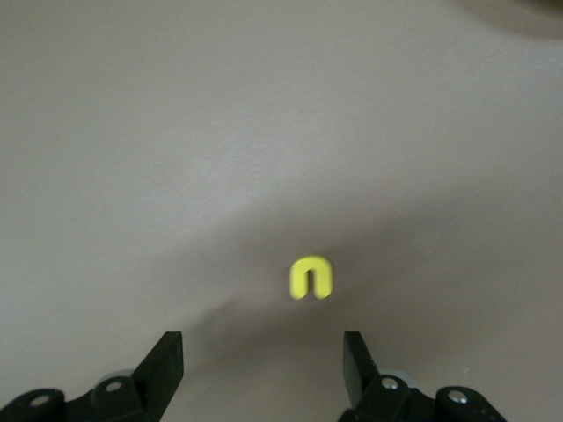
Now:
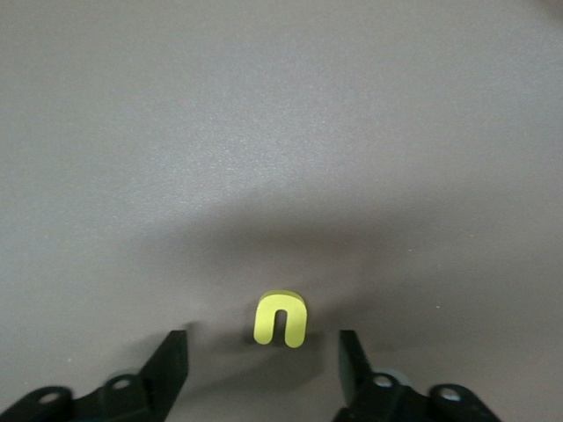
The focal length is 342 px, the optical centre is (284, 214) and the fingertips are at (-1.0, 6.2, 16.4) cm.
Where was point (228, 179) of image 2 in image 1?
[253, 181]
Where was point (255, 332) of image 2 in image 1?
[290, 290]
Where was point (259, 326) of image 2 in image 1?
[294, 285]
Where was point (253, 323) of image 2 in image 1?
[288, 284]
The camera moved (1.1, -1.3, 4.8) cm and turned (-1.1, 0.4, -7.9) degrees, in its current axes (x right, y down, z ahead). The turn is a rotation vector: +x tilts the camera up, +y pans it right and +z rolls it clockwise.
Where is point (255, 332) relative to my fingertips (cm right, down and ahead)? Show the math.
Match in image 1: (290, 290)
Lens distortion: small
With the camera's turn undone = (290, 290) rotated by (1.1, -0.4, 7.9) degrees = (278, 283)
Shift in y = 283 - 332 = -49 px
Pixels from centre = 283 - 214 = 69 px
Depth = (focal length × move down - pixels from centre × move ahead) / shift = (342 × (-1.3) - 69 × 4.8) / (-49) = (-444.6 - 331.2) / (-49) = -775.8 / (-49) = 15.8 cm
Right of the camera = (x - centre x) × depth / focal length = (255 - 284) × 15.8 / 342 = -1.3 cm
Down from the camera = (y - centre y) × depth / focal length = (332 - 214) × 15.8 / 342 = 5.5 cm
Offset = (right, down, depth) - fingertips = (-1.3, 5.5, 15.8) - (-1.0, 6.2, 16.4) = (-0.3, -0.7, -0.6) cm
Between the fingers? yes
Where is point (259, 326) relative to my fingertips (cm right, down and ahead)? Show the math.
Match in image 1: (294, 285)
Lens distortion: small
With the camera's turn undone = (294, 285) rotated by (1.1, -0.4, 7.9) degrees = (282, 279)
Shift in y = 279 - 326 = -47 px
Pixels from centre = 279 - 214 = 65 px
Depth = (focal length × move down - pixels from centre × move ahead) / shift = (342 × (-1.3) - 65 × 4.8) / (-47) = (-444.6 - 312) / (-47) = -756.6 / (-47) = 16.1 cm
Right of the camera = (x - centre x) × depth / focal length = (259 - 284) × 16.1 / 342 = -1.2 cm
Down from the camera = (y - centre y) × depth / focal length = (326 - 214) × 16.1 / 342 = 5.3 cm
Offset = (right, down, depth) - fingertips = (-1.2, 5.3, 16.1) - (-1.0, 6.2, 16.4) = (-0.2, -0.9, -0.3) cm
Between the fingers? yes
